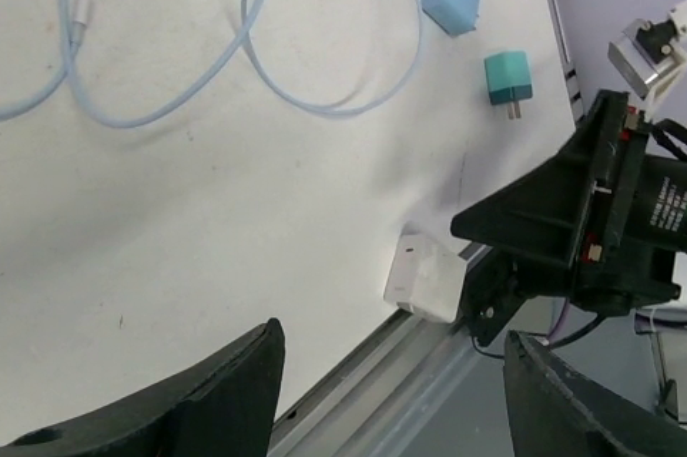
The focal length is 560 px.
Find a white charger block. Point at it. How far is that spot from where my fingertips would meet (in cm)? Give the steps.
Where the fingertips would meet: at (393, 339), depth ≈ 14.9 cm
White charger block: at (425, 282), depth ≈ 42.8 cm
Forward = object depth - fingertip depth = 42.8 - 14.9 = 27.9 cm
Right of the fingertips ≈ 1.3 cm
Down from the fingertips ≈ -1.0 cm
Straight-line distance = sqrt(forward^2 + right^2 + down^2) = sqrt(27.9^2 + 1.3^2 + (-1.0)^2) = 27.9 cm
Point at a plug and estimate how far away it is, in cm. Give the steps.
Location: (508, 70)
Edge pixels: (504, 51), (514, 118)
Apparent span = sqrt((514 - 504)^2 + (118 - 51)^2) = 68 px
True span ≈ 6.4 cm
Depth = focal length * true span / apparent span = 560 * 6.4 / 68 = 52.7 cm
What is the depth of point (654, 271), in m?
0.447
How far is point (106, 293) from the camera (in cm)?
28.2
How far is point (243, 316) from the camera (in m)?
0.341
